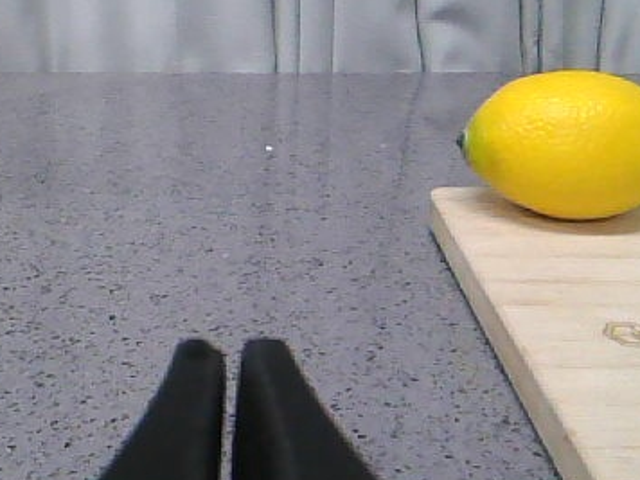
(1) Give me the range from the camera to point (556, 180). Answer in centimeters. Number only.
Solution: 38.0
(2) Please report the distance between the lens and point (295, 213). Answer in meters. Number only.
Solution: 0.455
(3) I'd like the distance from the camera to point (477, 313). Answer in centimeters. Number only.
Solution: 35.5
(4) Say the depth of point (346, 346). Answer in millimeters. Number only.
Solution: 339
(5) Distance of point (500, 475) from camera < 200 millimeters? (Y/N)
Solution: N
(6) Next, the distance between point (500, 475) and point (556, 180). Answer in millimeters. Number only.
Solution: 146
